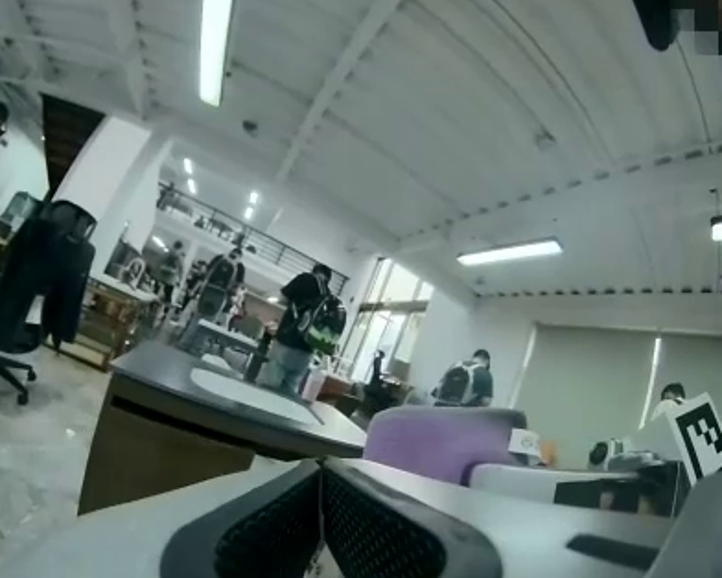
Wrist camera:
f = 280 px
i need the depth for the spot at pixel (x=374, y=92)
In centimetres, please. 203.7
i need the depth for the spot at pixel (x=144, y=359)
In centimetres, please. 59.7
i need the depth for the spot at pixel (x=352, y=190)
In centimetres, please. 345.5
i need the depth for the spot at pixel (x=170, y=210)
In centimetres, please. 460.2
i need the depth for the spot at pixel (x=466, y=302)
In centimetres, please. 494.4
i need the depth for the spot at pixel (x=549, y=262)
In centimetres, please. 323.6
